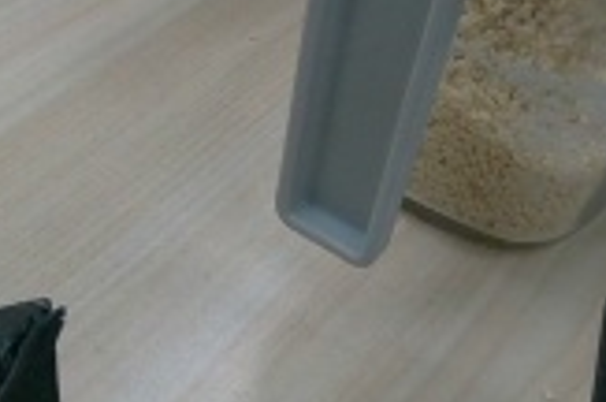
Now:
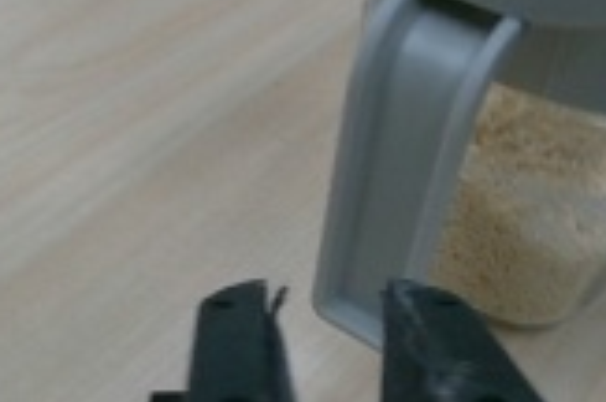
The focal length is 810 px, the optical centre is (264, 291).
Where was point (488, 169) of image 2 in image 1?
[482, 54]
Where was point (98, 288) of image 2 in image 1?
[37, 195]
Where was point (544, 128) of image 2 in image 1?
[553, 0]
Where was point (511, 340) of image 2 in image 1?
[501, 260]
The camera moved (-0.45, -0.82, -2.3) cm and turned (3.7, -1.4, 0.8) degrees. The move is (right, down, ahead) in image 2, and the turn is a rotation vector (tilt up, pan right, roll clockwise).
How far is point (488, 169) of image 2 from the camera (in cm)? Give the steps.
Same point in image 1: (482, 54)
Lens distortion: small
Without the rotation = (482, 54) rotated by (-3.7, 1.4, -0.8) degrees = (497, 105)
Parallax in y = 105 - 169 = -64 px
Pixels from centre = 105 - 291 = -186 px
Depth = (focal length * move down - pixels from centre * move ahead) / parallax = (810 * (-0.82) - (-186) * (-2.3)) / (-64) = (-664.2 - 427.8) / (-64) = -1092 / (-64) = 17.1 cm
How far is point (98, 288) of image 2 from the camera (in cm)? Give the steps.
Same point in image 1: (37, 195)
Lens distortion: small
Without the rotation = (37, 195) rotated by (-3.7, 1.4, -0.8) degrees = (58, 251)
Parallax in x = 58 - 98 = -40 px
Pixels from centre = 58 - 264 = -206 px
Depth = (focal length * move right - pixels from centre * move ahead) / parallax = (810 * (-0.45) - (-206) * (-2.3)) / (-40) = (-364.5 - 473.8) / (-40) = -838.3 / (-40) = 21.0 cm
